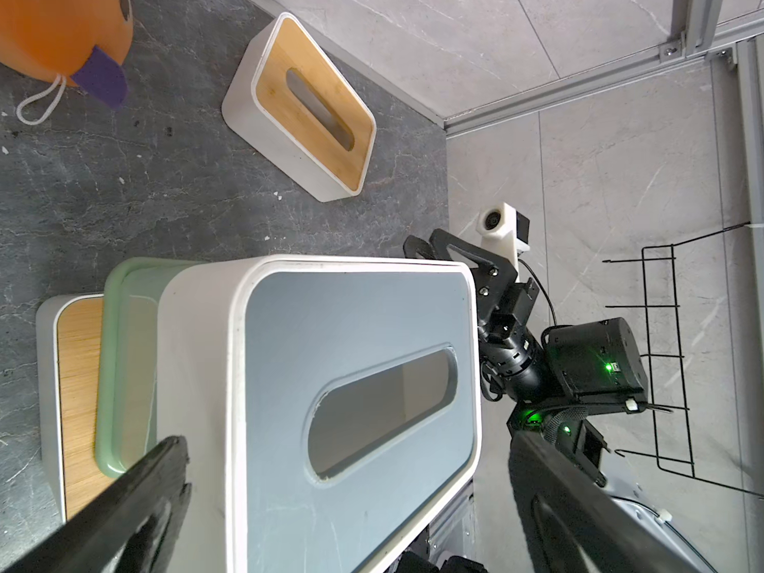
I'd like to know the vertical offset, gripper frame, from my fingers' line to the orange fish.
up: 11.6 cm
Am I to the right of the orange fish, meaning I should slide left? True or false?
true
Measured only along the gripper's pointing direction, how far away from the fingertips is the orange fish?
17.9 cm
